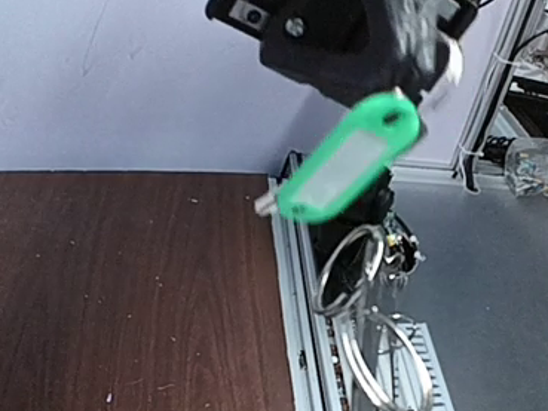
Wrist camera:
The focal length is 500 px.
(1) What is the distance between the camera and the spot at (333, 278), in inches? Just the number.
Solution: 23.2
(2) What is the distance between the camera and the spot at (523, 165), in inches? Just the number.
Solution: 31.8
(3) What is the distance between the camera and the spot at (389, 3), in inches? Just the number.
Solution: 5.1
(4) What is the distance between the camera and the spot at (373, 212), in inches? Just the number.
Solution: 20.6
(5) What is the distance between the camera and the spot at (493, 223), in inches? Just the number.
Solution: 28.0
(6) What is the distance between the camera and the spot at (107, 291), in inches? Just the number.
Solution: 21.4
